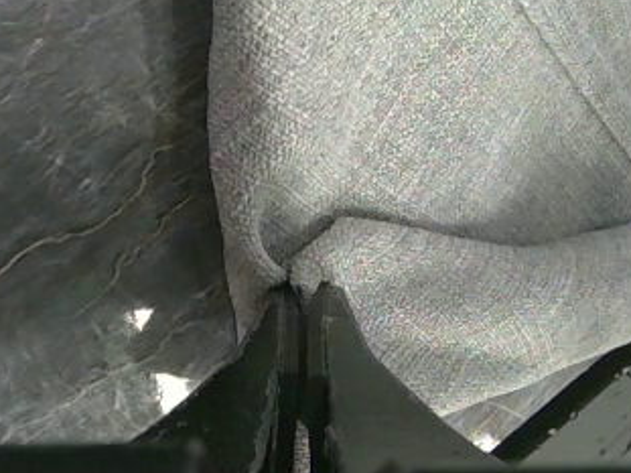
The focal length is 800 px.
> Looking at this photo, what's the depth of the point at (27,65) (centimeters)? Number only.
10.4
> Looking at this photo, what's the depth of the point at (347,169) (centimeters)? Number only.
15.2
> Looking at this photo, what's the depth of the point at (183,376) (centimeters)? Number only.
15.4
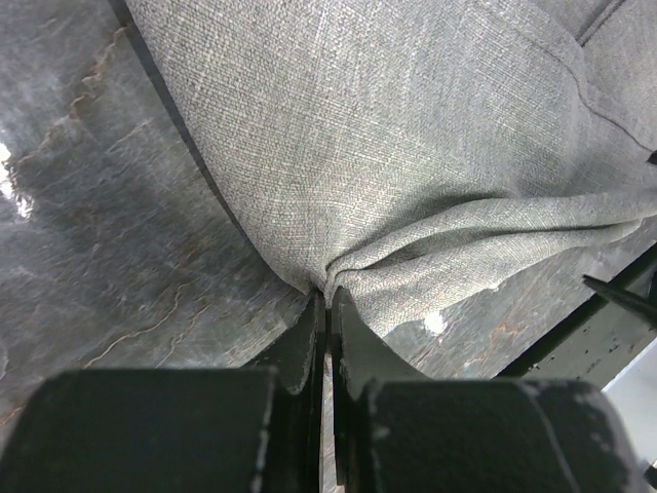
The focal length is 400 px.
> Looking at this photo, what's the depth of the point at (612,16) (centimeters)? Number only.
17.2
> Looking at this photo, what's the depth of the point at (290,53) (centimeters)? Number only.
11.1
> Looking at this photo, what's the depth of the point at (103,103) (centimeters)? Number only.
9.6
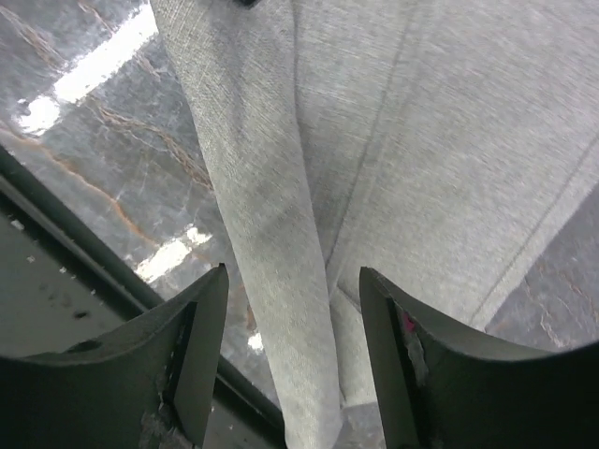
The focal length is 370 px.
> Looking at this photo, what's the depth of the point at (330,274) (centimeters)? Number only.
20.9
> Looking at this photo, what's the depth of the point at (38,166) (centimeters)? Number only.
16.8
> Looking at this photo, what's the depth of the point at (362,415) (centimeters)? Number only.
25.1
